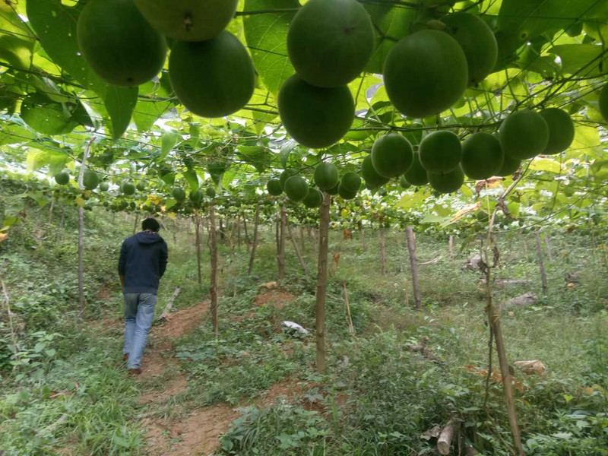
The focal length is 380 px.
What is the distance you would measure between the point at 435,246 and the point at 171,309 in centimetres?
1621

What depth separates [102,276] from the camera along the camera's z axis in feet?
37.4

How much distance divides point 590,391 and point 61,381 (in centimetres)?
651

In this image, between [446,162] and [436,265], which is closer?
[446,162]

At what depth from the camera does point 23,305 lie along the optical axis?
7.58 meters

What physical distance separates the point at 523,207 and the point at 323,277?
4.73 m

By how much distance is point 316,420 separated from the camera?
13.2 ft

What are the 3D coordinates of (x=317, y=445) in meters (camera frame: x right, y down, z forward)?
(0.12, 2.02, 3.56)

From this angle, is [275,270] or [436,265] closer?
[275,270]

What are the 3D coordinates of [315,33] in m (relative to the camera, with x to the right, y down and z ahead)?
(0.02, -0.36, 0.72)

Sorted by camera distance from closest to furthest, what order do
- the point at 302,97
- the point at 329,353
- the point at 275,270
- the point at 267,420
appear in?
the point at 302,97
the point at 267,420
the point at 329,353
the point at 275,270

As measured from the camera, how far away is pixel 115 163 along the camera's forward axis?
16.5 feet

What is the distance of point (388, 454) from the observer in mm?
3488

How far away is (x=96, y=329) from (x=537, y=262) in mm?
17021

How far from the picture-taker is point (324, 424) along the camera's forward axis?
156 inches

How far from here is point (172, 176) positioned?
4.41 meters

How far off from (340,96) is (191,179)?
11.0ft

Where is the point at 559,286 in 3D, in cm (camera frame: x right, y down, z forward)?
(862, 199, 1292)

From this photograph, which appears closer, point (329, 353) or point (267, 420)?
point (267, 420)

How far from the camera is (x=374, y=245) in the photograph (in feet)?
74.4

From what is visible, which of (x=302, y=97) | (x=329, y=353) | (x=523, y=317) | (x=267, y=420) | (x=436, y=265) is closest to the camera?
(x=302, y=97)

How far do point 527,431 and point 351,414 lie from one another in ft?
5.55

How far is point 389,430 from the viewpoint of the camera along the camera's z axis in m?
3.76
